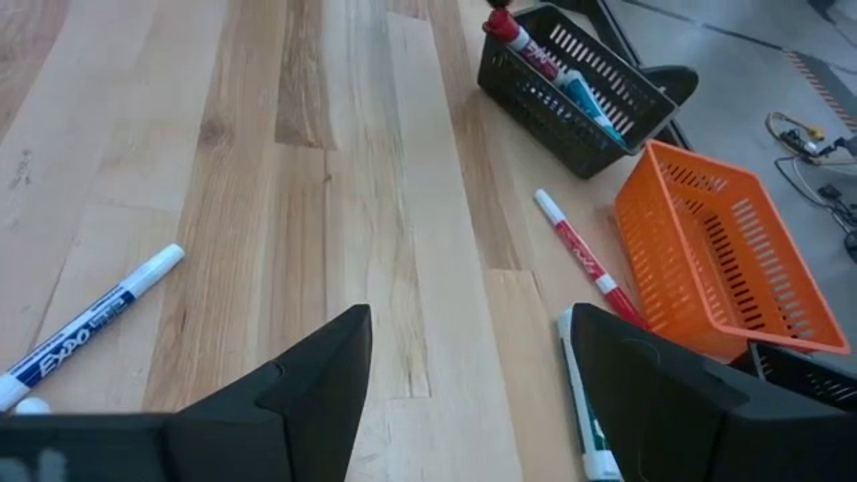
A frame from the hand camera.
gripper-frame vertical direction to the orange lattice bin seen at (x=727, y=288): Down.
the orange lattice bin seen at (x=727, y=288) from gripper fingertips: 32.3 cm.
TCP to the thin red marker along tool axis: 16.7 cm.
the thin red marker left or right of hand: Right.
